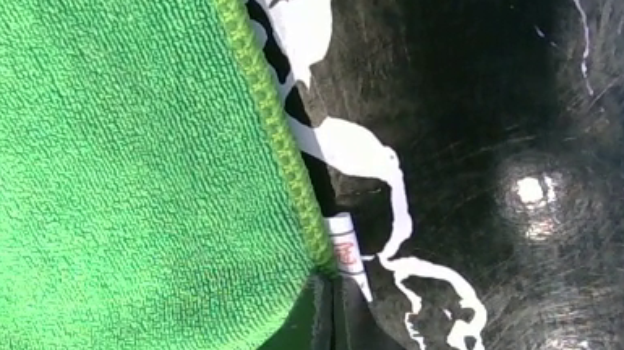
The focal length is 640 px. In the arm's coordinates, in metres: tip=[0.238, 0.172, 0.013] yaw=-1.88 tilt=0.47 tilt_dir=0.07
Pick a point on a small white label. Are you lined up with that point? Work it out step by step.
Small white label: at (349, 243)
Where the gripper would land: (334, 288)
Error right in the picture ≈ 0.004 m
Error up in the picture ≈ 0.011 m
Picture right, in the arm's axes = (cos(yaw), sin(yaw)) = (cos(-1.88), sin(-1.88)) = (-0.304, -0.953)
Picture up, in the arm's axes = (-sin(yaw), cos(yaw)) = (0.953, -0.304)
Move = error right · picture right + error up · picture up = 0.004 · (-0.304, -0.953) + 0.011 · (0.953, -0.304) = (0.009, -0.007) m
Goal = tip + move = (0.238, 0.172) + (0.009, -0.007) = (0.247, 0.165) m
Length of the move = √(0.009² + (-0.007)²) = 0.011 m
Lined up (within 0.02 m)? 0.011 < 0.02, so yes
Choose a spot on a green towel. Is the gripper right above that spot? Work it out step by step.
Green towel: at (28, 107)
Where the gripper would land: (334, 288)
Error right in the picture ≈ -0.067 m
Error up in the picture ≈ 0.043 m
Picture right, in the arm's axes = (cos(yaw), sin(yaw)) = (cos(-1.88), sin(-1.88)) = (-0.304, -0.953)
Picture up, in the arm's axes = (-sin(yaw), cos(yaw)) = (0.953, -0.304)
Move = error right · picture right + error up · picture up = -0.067 · (-0.304, -0.953) + 0.043 · (0.953, -0.304) = (0.061, 0.051) m
Goal = tip + move = (0.238, 0.172) + (0.061, 0.051) = (0.299, 0.223) m
Length of the move = √(0.061² + 0.051²) = 0.080 m
Lined up (within 0.02 m)? 0.080 ≥ 0.02, so no
